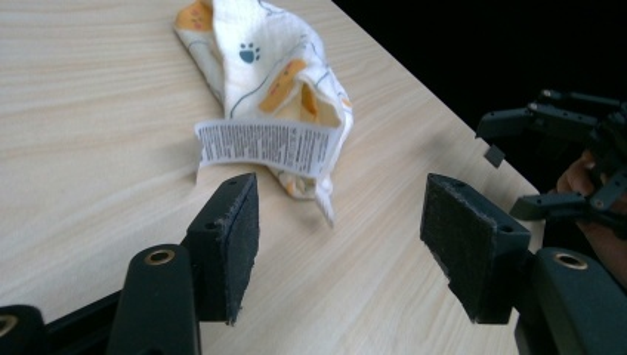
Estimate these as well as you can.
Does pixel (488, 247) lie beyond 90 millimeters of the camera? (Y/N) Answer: N
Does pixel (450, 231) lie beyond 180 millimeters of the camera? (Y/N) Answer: N
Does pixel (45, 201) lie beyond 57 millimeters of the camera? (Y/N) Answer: Y
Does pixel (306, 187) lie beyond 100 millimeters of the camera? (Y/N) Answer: Y
